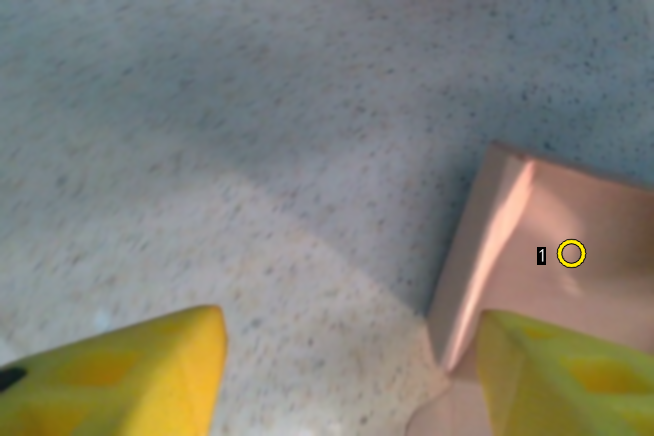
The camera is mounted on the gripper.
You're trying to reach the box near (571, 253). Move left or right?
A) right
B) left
A
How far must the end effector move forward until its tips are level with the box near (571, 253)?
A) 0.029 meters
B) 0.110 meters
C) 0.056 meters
B
